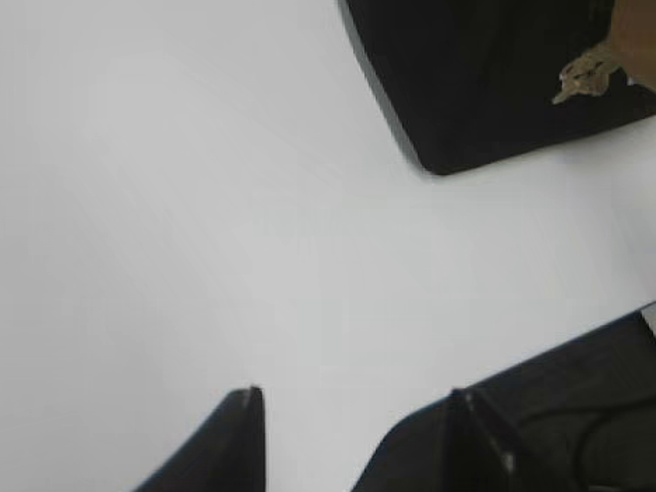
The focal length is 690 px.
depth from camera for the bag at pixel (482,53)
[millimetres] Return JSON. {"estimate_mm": 281}
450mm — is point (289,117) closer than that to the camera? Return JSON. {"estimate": true}
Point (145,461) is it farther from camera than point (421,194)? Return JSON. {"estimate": false}
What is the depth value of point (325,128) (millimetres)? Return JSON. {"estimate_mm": 350}
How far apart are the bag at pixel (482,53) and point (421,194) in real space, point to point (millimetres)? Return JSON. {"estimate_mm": 85}
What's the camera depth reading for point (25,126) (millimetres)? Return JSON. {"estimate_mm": 325}
